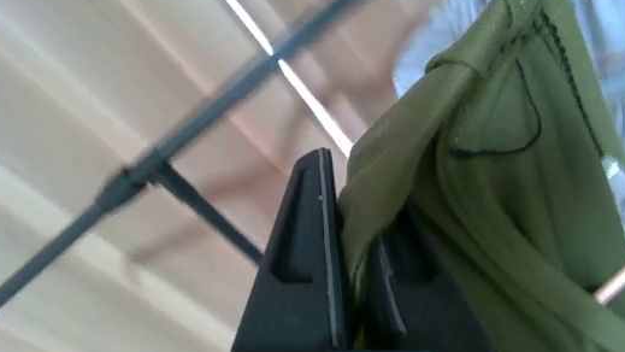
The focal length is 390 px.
shallower of the surface at (169, 28) and the surface at (22, 311):
the surface at (169, 28)
real distance the surface at (252, 228) to the surface at (230, 57):
29.2 centimetres
distance the surface at (169, 28) to the surface at (90, 177):
26.7 centimetres
the surface at (252, 228) depth from viewpoint:
69.7 centimetres
the surface at (230, 57) depth (from camera):
56.9 centimetres
the surface at (90, 177) z distance from camera:
62.7 centimetres
estimated depth of the surface at (224, 262):
76.4 centimetres
